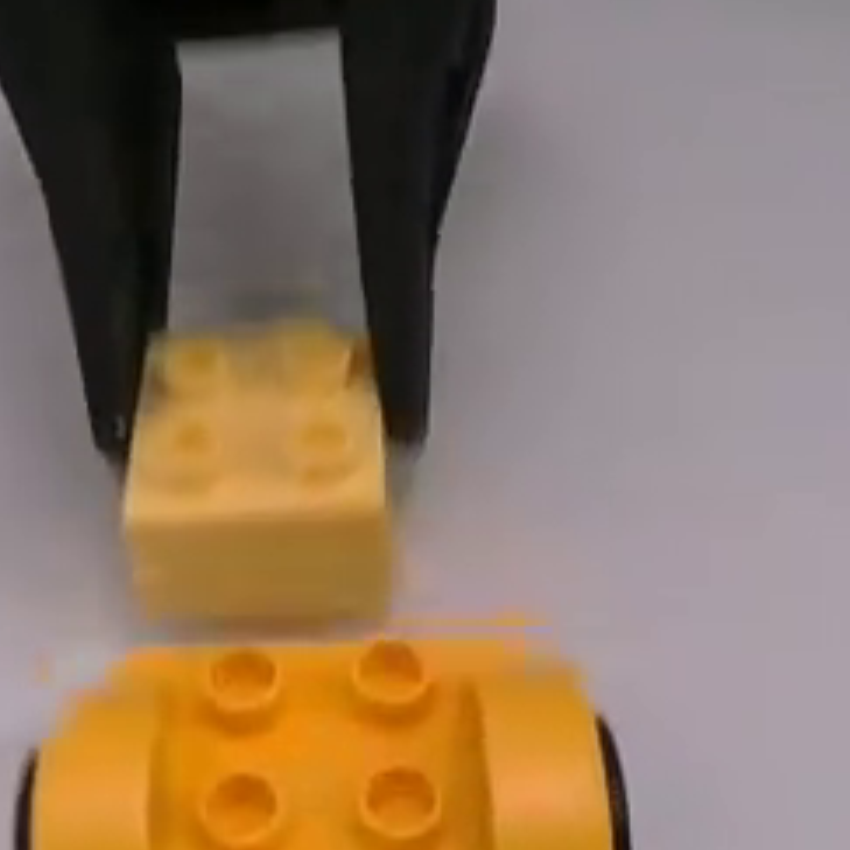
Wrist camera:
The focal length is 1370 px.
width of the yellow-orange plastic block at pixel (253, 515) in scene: 0.03m
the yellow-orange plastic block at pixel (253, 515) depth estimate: 0.17m
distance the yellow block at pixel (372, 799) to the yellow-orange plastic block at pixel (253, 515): 0.04m
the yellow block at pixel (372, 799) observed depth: 0.14m
